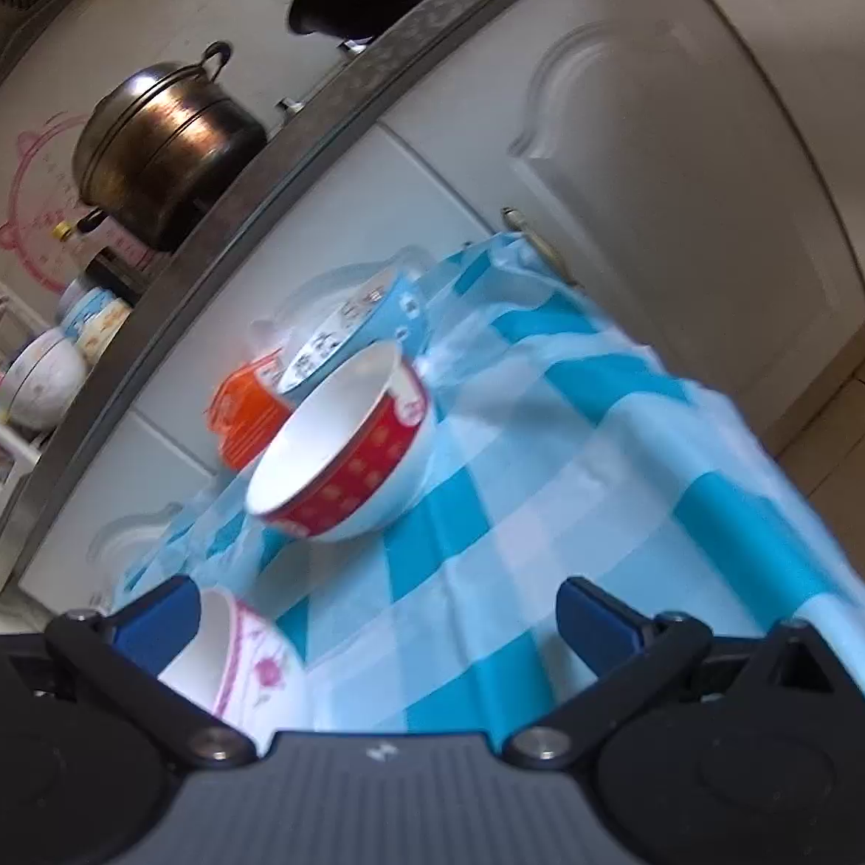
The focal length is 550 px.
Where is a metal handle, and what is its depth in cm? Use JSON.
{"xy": [513, 216], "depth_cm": 47.0}
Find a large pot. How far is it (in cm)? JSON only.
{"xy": [164, 143], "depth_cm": 54.4}
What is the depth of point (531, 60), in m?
0.405
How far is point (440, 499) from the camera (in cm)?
24.1
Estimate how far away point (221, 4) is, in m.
0.712
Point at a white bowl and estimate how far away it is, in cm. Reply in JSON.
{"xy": [340, 469], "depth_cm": 21.9}
